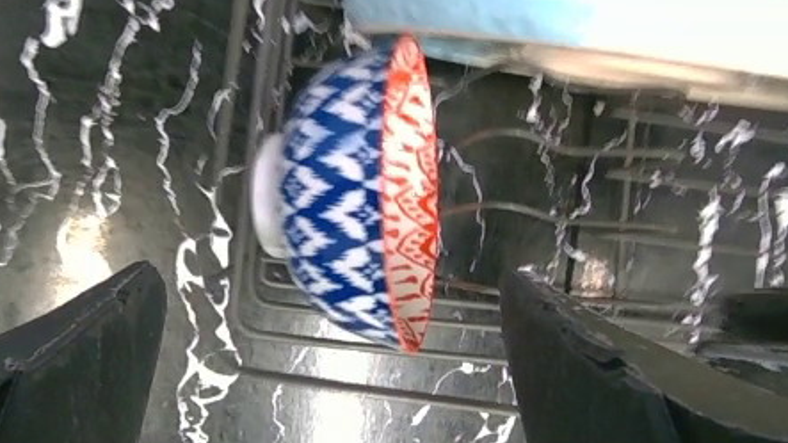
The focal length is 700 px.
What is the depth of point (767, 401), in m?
0.081
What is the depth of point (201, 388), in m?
0.328
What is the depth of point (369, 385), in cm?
34.0
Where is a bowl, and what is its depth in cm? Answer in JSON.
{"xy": [369, 200], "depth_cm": 20.5}
